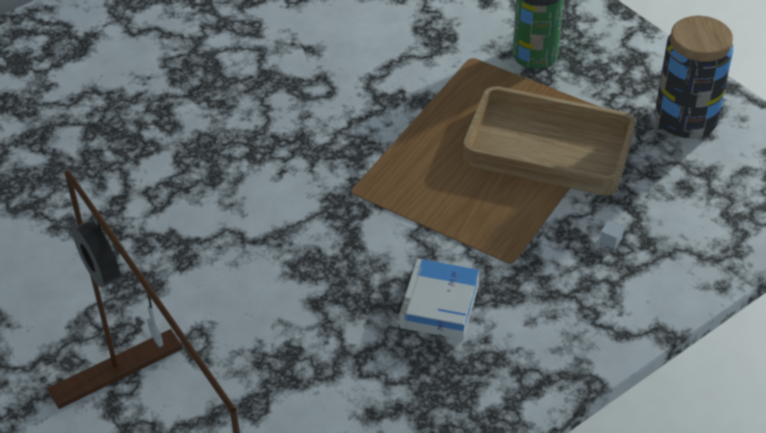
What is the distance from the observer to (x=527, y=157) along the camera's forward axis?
1.894 meters

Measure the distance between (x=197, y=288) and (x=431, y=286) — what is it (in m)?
0.291

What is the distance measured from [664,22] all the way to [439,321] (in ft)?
5.838

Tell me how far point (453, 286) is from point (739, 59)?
1.675m

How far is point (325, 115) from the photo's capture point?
77.37 inches

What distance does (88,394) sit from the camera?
1.638 meters

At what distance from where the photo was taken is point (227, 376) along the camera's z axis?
5.437 ft

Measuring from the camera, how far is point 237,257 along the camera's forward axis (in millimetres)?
1785

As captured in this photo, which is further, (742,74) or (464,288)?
(742,74)

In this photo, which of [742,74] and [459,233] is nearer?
[459,233]

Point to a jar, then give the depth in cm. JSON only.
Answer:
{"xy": [694, 76], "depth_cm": 183.7}

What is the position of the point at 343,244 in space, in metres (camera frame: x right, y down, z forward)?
(-0.050, 0.036, 1.798)

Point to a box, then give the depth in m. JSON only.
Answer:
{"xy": [439, 299], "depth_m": 1.695}

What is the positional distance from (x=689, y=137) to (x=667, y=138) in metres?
0.030

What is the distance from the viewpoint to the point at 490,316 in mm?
1714

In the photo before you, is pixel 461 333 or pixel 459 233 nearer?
pixel 461 333

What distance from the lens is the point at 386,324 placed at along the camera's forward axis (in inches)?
67.24

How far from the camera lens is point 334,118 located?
1.960m

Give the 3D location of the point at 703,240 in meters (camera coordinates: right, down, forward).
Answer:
(0.406, 0.030, 1.795)
